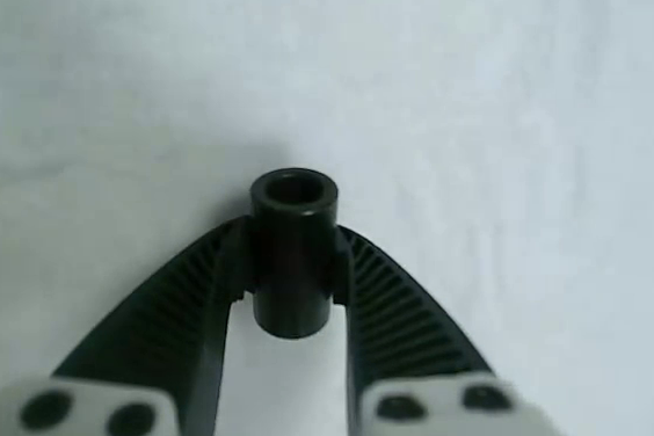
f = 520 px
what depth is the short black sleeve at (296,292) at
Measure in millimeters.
117

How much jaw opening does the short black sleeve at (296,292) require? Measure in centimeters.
2.3

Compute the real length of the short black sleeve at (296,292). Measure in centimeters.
4.0

